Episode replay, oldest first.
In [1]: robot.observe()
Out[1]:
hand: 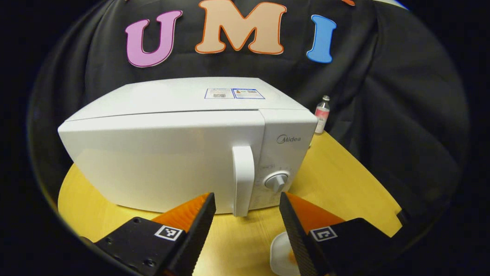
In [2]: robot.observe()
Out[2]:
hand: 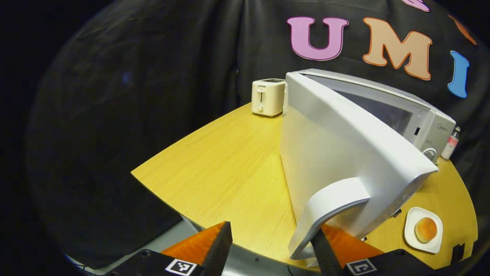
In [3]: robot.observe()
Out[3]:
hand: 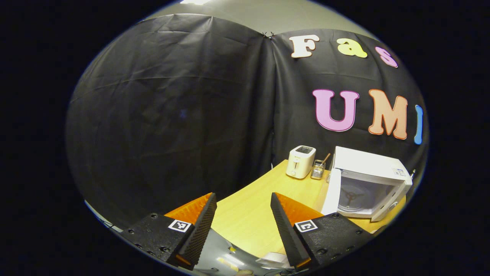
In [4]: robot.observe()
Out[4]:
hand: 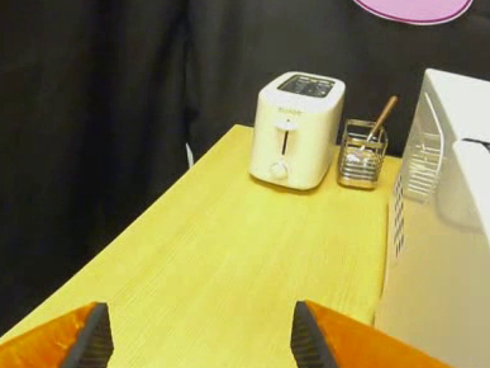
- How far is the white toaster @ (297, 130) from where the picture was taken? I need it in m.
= 0.605
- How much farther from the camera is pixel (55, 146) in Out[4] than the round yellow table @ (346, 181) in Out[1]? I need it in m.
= 0.248
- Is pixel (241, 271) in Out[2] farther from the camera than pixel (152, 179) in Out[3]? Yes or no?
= yes
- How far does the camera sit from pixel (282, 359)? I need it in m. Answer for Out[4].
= 0.366
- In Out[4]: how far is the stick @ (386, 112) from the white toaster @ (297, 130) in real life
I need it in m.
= 0.251
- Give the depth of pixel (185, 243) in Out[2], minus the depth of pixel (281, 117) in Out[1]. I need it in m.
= -0.055
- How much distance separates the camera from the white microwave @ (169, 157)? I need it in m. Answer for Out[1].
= 0.154
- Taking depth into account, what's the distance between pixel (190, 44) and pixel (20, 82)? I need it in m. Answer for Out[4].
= 0.444
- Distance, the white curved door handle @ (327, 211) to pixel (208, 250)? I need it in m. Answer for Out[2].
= 0.087
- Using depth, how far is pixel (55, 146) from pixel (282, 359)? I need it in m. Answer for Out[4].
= 0.489
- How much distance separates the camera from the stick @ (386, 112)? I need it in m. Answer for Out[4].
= 0.745
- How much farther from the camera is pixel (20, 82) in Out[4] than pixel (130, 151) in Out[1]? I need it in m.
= 0.357
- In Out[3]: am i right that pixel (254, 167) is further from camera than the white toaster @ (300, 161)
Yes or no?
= yes
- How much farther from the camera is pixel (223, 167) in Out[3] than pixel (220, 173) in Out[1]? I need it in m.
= 0.517
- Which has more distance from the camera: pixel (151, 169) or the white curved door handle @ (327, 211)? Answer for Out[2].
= pixel (151, 169)
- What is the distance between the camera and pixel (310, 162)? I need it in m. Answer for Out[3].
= 0.628
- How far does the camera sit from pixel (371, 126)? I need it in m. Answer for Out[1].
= 0.691
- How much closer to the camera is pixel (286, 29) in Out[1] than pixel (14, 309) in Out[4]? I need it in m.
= 0.196
